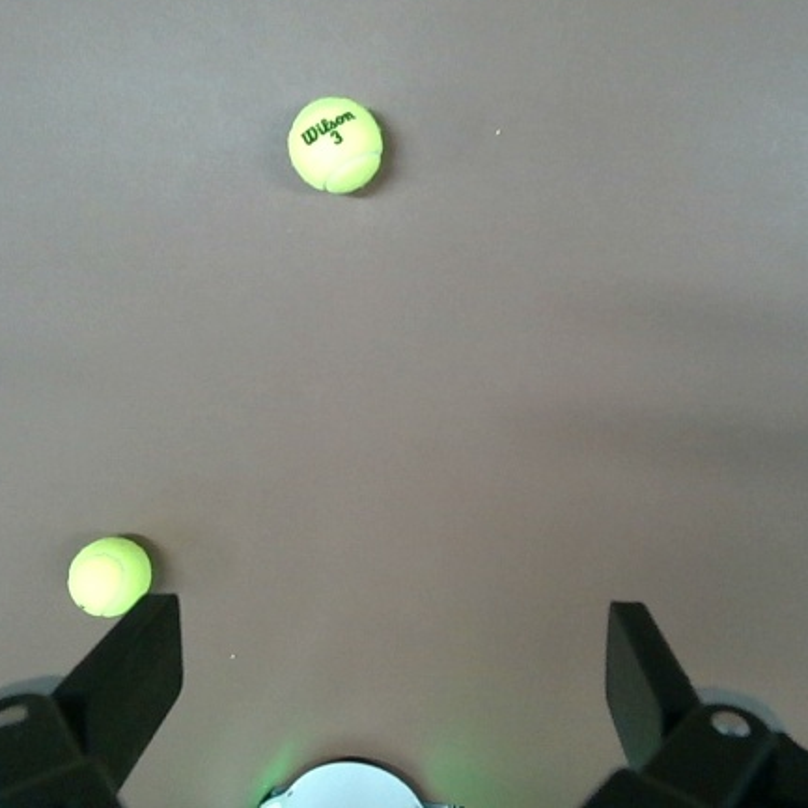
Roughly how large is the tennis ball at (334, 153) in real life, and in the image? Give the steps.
True size ≈ 6.7 cm
Opposite edges: (334, 97), (334, 193)
Size in pixels = 193 - 97 = 96 px
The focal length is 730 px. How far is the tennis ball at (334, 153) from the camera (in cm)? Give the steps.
Depth = focal length * true size / size in pixels = 730 * 6.7 / 96 = 50.9 cm
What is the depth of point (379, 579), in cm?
65.7
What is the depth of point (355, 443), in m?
0.627
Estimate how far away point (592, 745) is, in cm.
68.8
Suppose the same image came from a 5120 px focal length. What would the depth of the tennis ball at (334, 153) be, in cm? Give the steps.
Depth = focal length * true size / size in pixels = 5120 * 6.7 / 96 = 357.3 cm
